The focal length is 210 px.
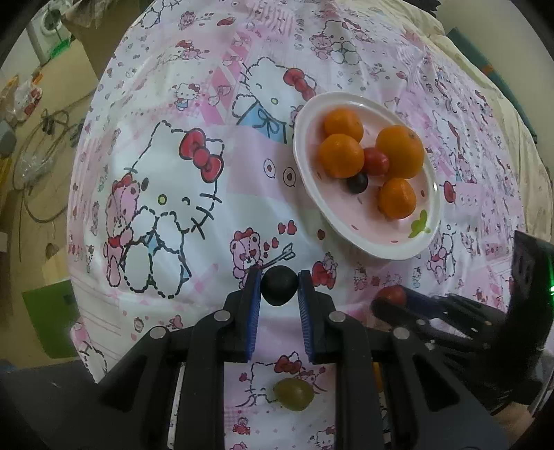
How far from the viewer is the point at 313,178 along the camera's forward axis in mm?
183

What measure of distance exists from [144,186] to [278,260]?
0.12 m

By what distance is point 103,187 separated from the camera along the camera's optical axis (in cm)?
13.5

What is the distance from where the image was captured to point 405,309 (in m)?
0.13

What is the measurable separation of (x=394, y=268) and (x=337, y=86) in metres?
0.23

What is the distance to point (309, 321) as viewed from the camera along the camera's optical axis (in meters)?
0.08

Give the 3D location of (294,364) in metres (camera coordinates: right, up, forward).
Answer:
(0.013, -0.114, 0.144)

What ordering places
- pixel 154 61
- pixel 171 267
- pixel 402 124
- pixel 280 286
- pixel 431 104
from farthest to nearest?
pixel 431 104 > pixel 402 124 > pixel 154 61 > pixel 171 267 > pixel 280 286

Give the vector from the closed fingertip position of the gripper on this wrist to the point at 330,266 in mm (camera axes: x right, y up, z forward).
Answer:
(46, -4, 48)

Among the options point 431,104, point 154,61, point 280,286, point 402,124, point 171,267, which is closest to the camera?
point 280,286

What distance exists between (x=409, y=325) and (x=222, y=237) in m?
0.15

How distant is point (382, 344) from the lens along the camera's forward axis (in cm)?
6.2

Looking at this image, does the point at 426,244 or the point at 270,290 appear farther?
the point at 426,244

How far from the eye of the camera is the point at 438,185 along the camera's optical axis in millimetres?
213

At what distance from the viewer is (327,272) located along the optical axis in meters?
0.18

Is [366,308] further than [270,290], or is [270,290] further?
[366,308]

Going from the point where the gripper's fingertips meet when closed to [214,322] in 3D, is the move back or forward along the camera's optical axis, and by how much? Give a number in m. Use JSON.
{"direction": "back", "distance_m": 0.058}

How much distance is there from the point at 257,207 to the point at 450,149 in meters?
0.32

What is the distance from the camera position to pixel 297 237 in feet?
0.56

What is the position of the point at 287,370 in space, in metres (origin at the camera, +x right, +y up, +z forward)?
(0.007, -0.119, 0.141)

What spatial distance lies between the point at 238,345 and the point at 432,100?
1.606ft

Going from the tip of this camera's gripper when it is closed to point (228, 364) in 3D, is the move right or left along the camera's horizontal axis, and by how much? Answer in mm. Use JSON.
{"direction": "left", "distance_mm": 36}

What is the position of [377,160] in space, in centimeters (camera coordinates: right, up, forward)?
(9.9, 6.2, 18.9)

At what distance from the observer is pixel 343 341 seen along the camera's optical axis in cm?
6.4

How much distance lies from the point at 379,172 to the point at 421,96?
277 millimetres

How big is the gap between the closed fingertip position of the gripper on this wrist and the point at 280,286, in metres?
0.02
